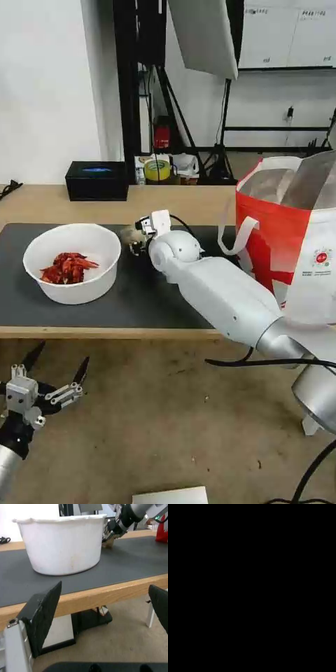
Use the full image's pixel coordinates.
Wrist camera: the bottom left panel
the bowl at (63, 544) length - 18.2 centimeters
